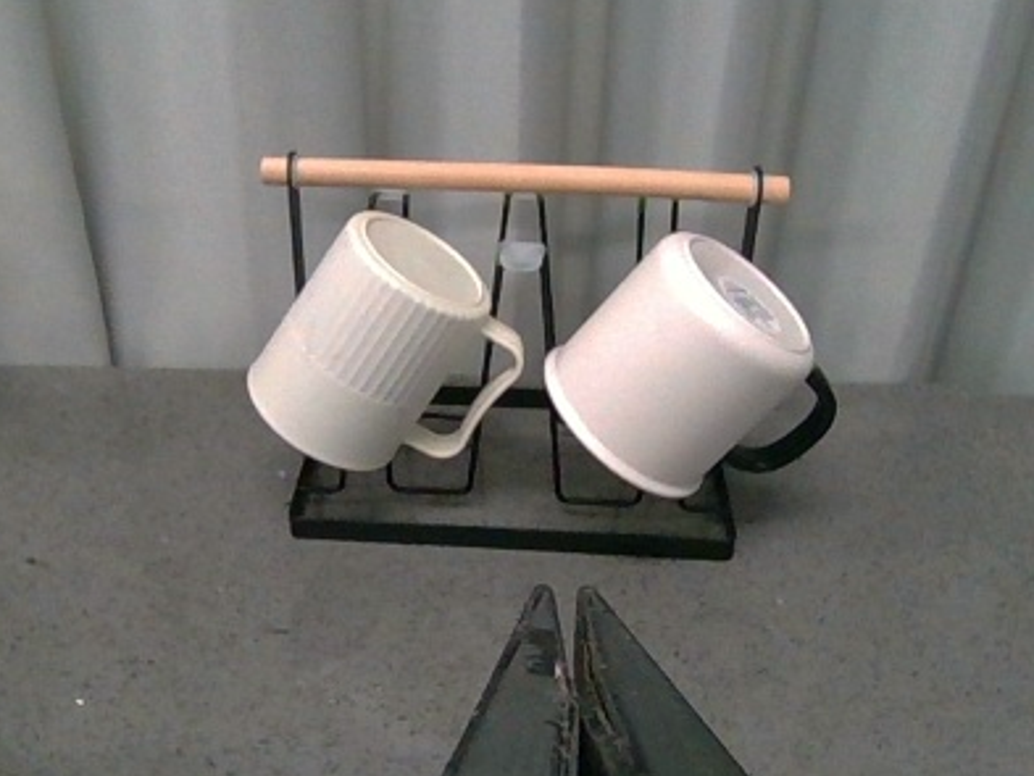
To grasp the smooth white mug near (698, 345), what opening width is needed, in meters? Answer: about 0.11 meters
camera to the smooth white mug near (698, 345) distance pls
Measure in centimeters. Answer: about 43 centimeters
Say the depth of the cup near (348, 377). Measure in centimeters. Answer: about 46 centimeters
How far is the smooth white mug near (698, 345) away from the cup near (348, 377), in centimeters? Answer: about 15 centimeters
